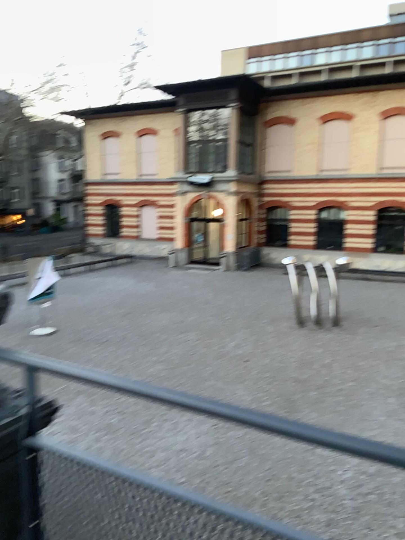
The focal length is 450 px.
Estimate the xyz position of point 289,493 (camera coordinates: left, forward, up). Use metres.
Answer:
(-0.17, 0.85, -0.44)

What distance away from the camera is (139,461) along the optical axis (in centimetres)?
105

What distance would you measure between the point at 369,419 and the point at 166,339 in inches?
22.2

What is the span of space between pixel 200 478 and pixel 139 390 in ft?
0.78

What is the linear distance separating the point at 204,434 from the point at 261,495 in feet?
0.54

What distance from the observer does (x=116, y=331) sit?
129 centimetres

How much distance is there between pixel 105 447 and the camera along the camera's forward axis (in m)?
1.12

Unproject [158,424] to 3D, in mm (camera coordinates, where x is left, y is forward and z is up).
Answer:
(98, 1008, -362)

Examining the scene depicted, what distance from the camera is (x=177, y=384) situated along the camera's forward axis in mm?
964

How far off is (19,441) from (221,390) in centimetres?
74

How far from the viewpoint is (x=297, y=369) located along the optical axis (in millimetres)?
991

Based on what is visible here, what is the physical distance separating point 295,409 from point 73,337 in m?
0.67

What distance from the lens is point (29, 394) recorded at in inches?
54.2

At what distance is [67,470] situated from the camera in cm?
108

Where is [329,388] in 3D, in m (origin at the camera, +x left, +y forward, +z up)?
(-0.26, 0.90, -0.25)

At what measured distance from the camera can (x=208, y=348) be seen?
1.14 meters

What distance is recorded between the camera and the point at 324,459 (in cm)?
80
